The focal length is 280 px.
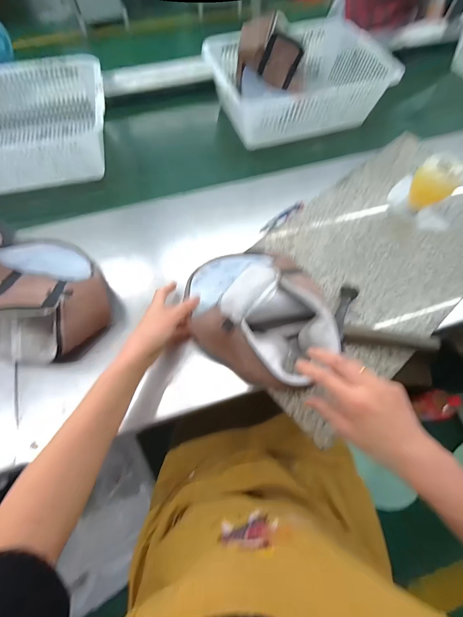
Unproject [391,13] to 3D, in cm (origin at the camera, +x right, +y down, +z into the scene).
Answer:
(59.1, -109.2, 105.4)

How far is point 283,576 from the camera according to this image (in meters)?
0.198

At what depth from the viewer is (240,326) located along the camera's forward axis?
366mm

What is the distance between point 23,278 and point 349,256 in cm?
52.2

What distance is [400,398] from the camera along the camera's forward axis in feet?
0.946

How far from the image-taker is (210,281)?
1.497ft

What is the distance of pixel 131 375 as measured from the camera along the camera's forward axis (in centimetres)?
33.3

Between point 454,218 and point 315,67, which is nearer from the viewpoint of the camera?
point 454,218

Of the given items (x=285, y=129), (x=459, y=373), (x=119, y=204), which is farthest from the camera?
(x=459, y=373)

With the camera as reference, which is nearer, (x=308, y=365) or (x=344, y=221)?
(x=308, y=365)

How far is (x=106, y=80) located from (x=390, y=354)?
0.877m

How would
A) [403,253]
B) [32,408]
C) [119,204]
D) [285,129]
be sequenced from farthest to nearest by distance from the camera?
[285,129]
[119,204]
[403,253]
[32,408]

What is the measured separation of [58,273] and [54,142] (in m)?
0.442

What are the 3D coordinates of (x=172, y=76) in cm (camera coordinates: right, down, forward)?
(-15.8, -62.7, 76.8)

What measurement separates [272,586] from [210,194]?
54.0cm

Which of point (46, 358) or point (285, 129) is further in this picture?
point (285, 129)

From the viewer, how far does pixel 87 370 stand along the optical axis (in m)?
0.431

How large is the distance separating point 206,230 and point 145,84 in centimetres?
52.2

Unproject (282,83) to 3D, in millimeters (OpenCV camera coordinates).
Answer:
(126, -559, 708)

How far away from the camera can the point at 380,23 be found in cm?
106.5

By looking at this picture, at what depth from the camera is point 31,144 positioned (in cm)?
68.0

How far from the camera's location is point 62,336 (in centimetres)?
39.8

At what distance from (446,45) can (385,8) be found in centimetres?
37.9
